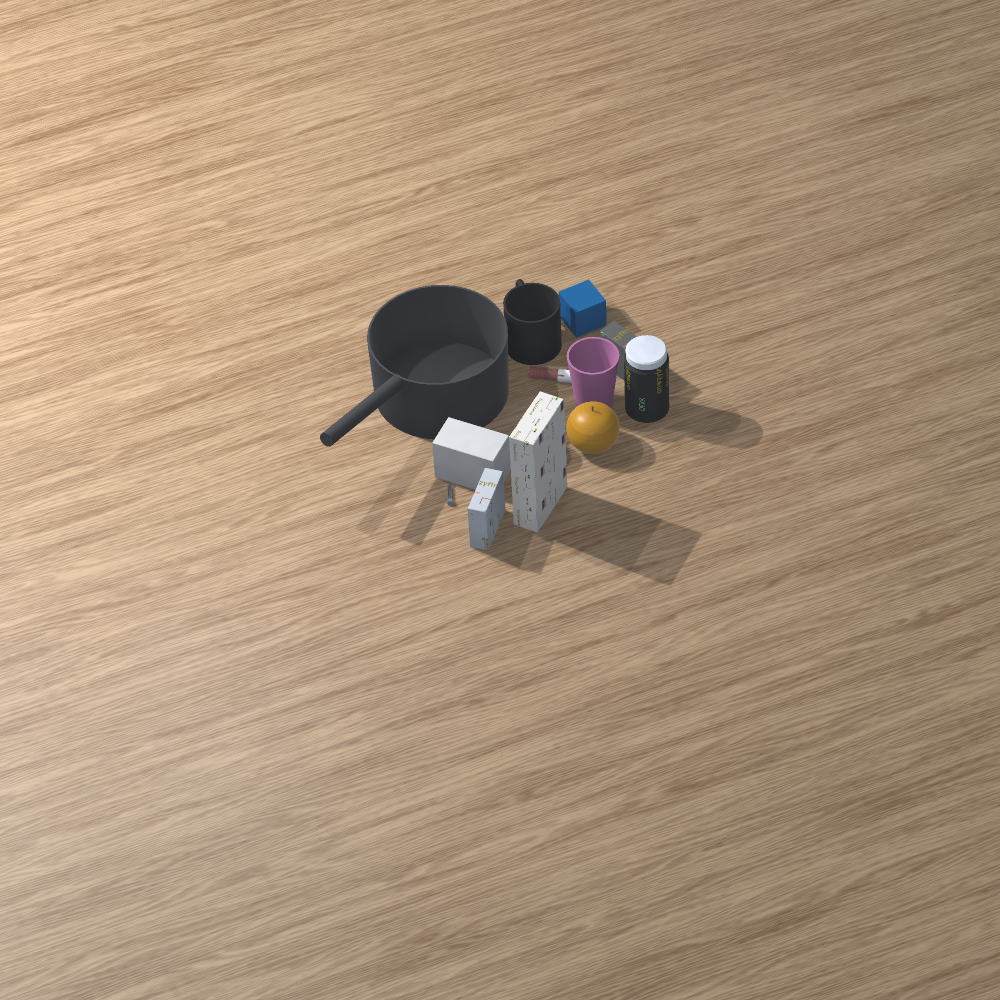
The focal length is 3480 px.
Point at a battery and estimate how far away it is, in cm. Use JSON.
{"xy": [549, 374], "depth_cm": 501.0}
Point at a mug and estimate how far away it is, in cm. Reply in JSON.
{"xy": [533, 323], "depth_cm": 498.3}
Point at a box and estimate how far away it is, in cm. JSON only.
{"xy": [538, 461], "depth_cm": 473.5}
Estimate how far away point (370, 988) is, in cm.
432.7
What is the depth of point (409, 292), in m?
4.995
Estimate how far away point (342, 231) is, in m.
5.252
